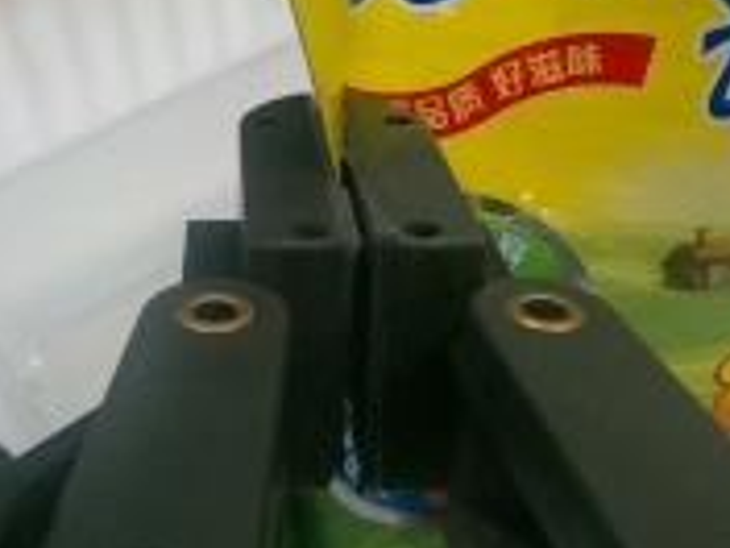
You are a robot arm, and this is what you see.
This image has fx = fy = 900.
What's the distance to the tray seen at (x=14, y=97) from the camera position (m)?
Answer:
0.225 m
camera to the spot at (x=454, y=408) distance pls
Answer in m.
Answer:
0.089 m
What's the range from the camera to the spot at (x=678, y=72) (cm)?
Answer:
10.6 cm
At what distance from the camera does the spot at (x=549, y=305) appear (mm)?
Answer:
81 mm
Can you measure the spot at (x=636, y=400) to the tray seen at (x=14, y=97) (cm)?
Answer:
20.0 cm
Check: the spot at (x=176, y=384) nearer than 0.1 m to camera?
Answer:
yes
